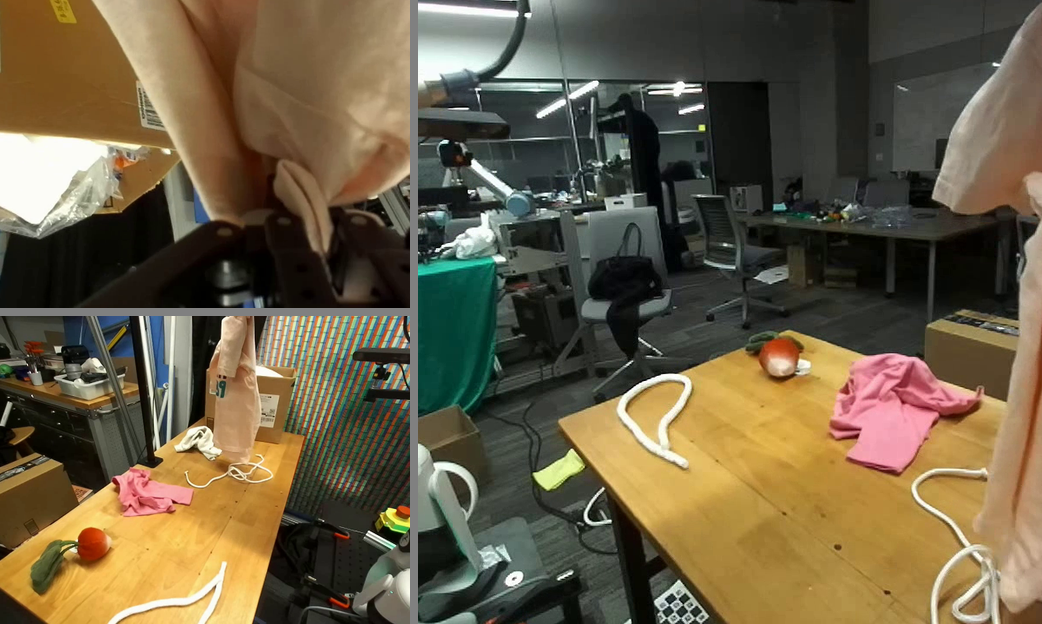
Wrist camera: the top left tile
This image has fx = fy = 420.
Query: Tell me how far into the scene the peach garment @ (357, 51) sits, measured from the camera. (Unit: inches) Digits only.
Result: 5.4
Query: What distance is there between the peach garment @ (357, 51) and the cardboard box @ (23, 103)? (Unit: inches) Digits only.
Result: 17.2
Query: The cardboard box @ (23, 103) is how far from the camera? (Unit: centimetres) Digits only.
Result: 48.9
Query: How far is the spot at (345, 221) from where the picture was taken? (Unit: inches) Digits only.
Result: 5.0
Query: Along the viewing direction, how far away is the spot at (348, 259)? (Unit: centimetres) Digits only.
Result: 11.9
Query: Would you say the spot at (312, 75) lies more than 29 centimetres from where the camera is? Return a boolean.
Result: false
